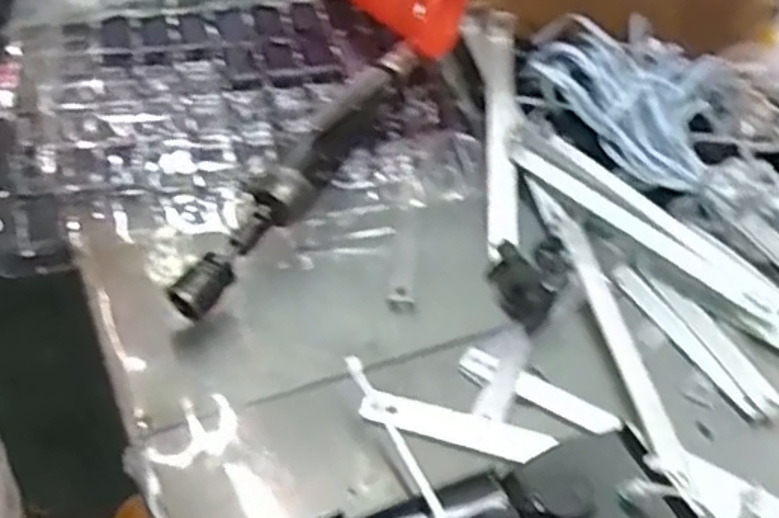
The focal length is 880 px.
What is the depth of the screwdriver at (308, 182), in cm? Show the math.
Opposite edges: (416, 54), (175, 309)
Real span across the view ≈ 24.7 cm
Span in pixels = √((416 - 175)² + (309 - 54)²) = 351 px
Distance from the camera = focal length · real span / span in pixels = 880 · 24.7 / 351 = 61.9 cm
